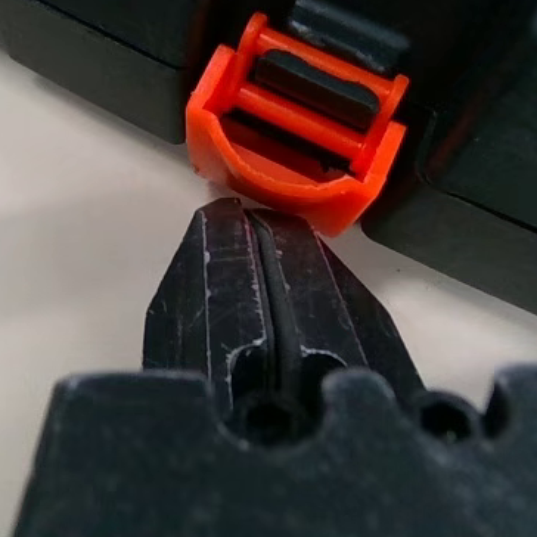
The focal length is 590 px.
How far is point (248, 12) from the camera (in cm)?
9.0
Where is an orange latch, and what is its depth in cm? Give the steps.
Location: (267, 142)
Opposite edges: (201, 78), (390, 166)
Span in the image = √((390 - 201)² + (166 - 78)²) = 208 px
Physical span ≈ 2.9 cm
Distance from the camera = focal length × physical span / span in the image = 590 × 2.9 / 208 = 8.2 cm
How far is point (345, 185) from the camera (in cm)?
8.1
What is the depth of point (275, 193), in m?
0.083
